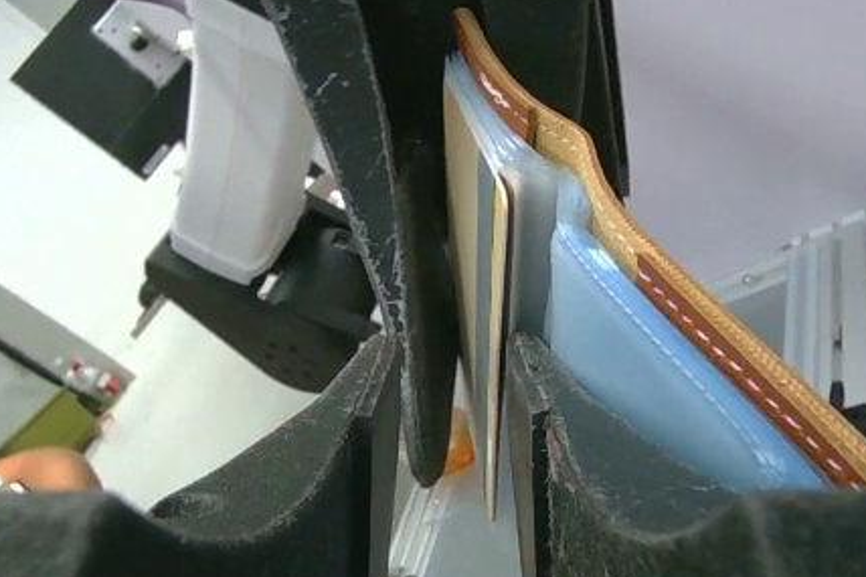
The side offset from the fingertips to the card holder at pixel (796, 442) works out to 1.7in right.
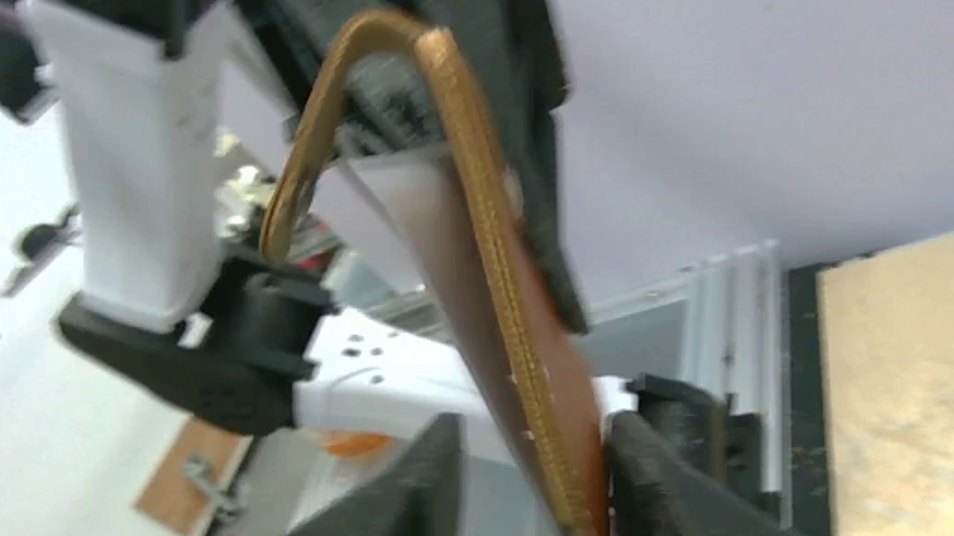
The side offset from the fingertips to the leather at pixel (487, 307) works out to 0.3in left.
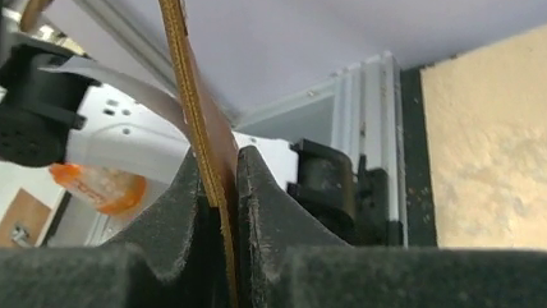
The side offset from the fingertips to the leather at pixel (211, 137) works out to 0.1in left.
